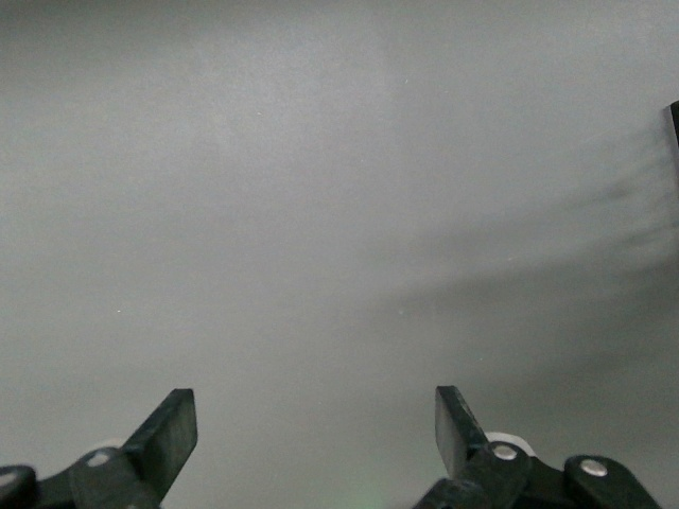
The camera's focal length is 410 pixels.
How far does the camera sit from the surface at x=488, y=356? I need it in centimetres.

56.3 cm

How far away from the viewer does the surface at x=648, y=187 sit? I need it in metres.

0.495 m

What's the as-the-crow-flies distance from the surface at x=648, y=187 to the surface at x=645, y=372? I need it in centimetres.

25.2 cm

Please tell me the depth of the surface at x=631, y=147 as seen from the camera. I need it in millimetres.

485 mm

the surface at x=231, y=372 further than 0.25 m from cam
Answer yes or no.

Yes

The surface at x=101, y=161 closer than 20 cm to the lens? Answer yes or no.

No

